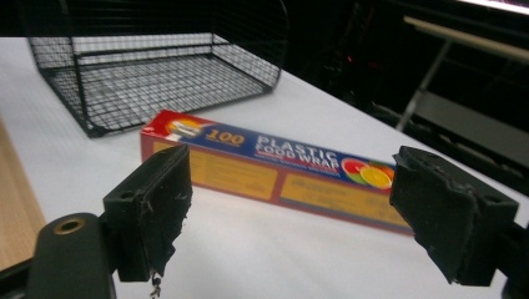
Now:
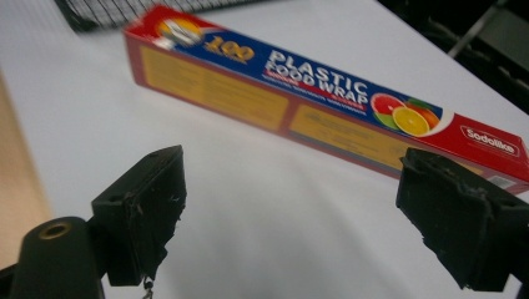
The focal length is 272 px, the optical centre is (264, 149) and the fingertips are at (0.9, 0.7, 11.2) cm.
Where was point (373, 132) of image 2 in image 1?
[348, 188]
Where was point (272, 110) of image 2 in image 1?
[265, 181]
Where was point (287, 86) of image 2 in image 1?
[275, 160]
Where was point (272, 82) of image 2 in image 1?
[262, 159]
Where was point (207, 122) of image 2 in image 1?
[209, 199]
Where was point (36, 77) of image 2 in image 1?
[57, 176]
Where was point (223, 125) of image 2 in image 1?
[223, 200]
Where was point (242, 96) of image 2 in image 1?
[238, 173]
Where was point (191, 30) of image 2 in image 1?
[193, 126]
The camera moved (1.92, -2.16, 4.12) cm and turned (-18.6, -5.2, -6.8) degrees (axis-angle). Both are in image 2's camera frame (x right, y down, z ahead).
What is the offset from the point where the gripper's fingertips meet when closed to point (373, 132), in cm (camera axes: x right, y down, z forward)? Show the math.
Match in image 1: (348, 188)
Lens distortion: small, but the point shifts too little to triangulate reliably
Depth by eye ≈ 21.2 cm
Right of the camera = (x − centre x) × depth / focal length = (373 − 264) × 21.2 / 272 = 8.5 cm
Down from the camera = (y − centre y) × depth / focal length = (132 − 149) × 21.2 / 272 = -1.3 cm
From the fingertips = (right, down, depth) − fingertips = (8.5, -1.3, 21.2) − (0.9, 0.7, 11.2) = (7.6, -2.0, 10.0) cm
Would closing now pinch that exact spot? no
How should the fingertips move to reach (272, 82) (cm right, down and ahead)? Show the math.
Match in image 1: (262, 159)
Lens distortion: small
Without the rotation = (262, 159) rotated by (18.6, 5.2, 6.8) degrees = (292, 70)
Parallax in x = 292 − 272 = 20 px
Pixels from centre = 292 − 264 = 28 px
Depth = (focal length × move right − pixels from centre × move ahead) / parallax = (272 × 1.92 − 28 × 4.12) / 20 = (522.24 − 115.36) / 20 = 406.88 / 20 = 20.3 cm
Right of the camera = (x − centre x) × depth / focal length = (272 − 264) × 20.3 / 272 = 0.6 cm
Down from the camera = (y − centre y) × depth / focal length = (82 − 149) × 20.3 / 272 = -5.0 cm
From the fingertips = (right, down, depth) − fingertips = (0.6, -5.0, 20.3) − (0.9, 0.7, 11.2) = (-0.3, -5.7, 9.1) cm
Would closing now pinch that exact spot? no
